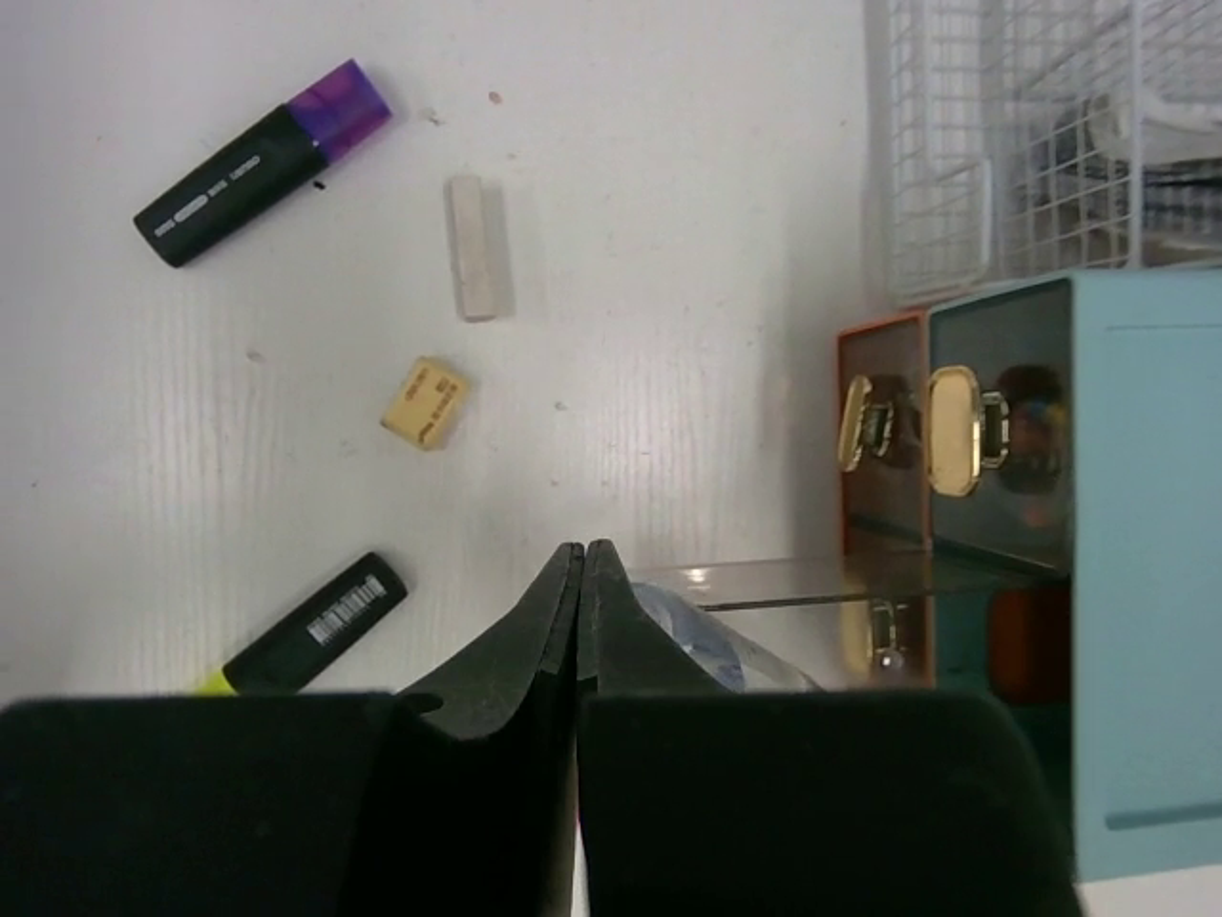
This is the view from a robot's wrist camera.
If I push the yellow eraser near (422,411) from its left side, will it move toward the centre or away from the centre of the photo? Answer: toward the centre
Which side of the image, left or right, is farther from the yellow eraser near (422,411)? Answer: right
Taking the top-left corner as the origin, which would have the maximum y pixel coordinate, the white eraser near (464,190) or the yellow eraser near (422,411)? Answer: the yellow eraser
